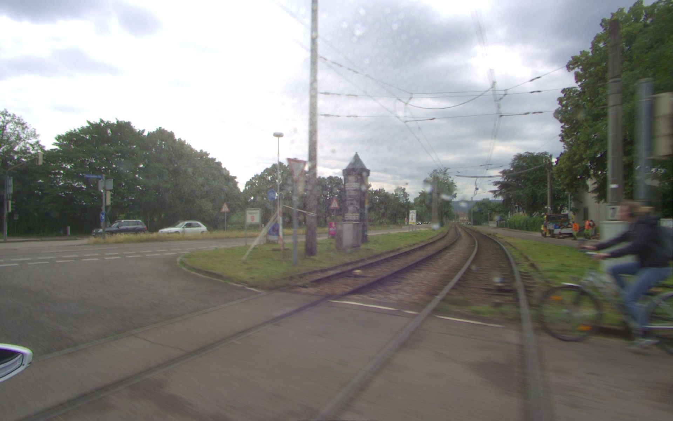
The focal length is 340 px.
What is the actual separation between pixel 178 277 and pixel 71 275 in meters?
2.55

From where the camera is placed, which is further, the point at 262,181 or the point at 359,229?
the point at 262,181

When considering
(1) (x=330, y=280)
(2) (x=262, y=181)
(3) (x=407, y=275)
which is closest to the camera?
(1) (x=330, y=280)

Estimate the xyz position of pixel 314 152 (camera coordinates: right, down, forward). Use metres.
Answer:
(-0.89, -2.45, 13.52)

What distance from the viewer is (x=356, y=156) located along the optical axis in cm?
2114

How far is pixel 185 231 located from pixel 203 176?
35432 mm

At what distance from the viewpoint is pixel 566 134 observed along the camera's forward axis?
127 feet

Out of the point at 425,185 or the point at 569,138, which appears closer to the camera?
the point at 569,138

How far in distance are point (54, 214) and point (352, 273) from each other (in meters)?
50.4

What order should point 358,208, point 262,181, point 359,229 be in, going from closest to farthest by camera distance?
point 359,229 → point 358,208 → point 262,181

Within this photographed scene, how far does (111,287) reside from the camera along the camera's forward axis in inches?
290

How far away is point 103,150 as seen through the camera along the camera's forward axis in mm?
39969

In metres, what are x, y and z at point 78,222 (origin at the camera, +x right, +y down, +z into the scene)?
(-32.36, 0.63, 43.07)

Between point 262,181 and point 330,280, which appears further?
point 262,181

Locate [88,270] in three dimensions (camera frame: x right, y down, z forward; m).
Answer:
(-6.70, 1.39, 9.28)

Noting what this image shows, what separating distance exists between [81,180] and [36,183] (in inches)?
175

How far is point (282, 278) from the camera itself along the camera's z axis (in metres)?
9.02

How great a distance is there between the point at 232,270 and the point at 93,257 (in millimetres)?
6473

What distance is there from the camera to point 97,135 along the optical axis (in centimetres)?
4136

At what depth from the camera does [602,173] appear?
136 ft

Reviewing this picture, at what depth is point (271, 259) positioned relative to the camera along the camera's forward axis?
11.6m

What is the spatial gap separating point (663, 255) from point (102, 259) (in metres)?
14.2

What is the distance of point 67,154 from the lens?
40521 millimetres
